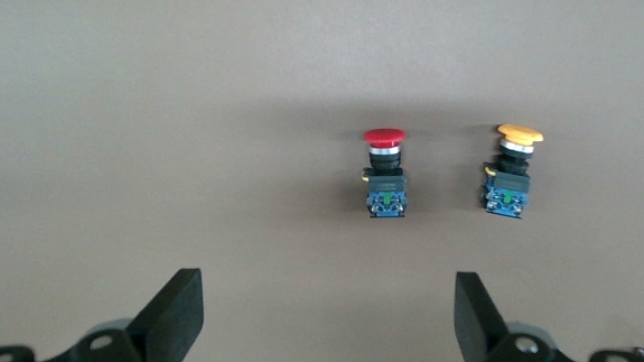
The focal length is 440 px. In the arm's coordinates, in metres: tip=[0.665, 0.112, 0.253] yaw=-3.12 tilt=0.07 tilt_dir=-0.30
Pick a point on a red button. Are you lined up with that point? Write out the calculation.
Red button: pixel (376, 137)
Going straight down, the gripper lands at: (365, 162)
Gap right in the image ≈ 0.012 m
Gap up in the image ≈ 0.028 m
Image right, in the arm's axes = (cos(yaw), sin(yaw)) = (cos(-3.12), sin(-3.12)) = (-1.000, -0.022)
Image up, in the arm's axes = (-sin(yaw), cos(yaw)) = (0.022, -1.000)
Move = gap right × image right + gap up × image up = 0.012 × (-1.000, -0.022) + 0.028 × (0.022, -1.000) = (-0.011, -0.028) m
New position = tip + move = (0.665, 0.112) + (-0.011, -0.028) = (0.654, 0.084) m
Length of the move = √((-0.011)² + (-0.028)²) = 0.030 m
Lined up (within 0.02 m)? 0.030 ≥ 0.02, so no
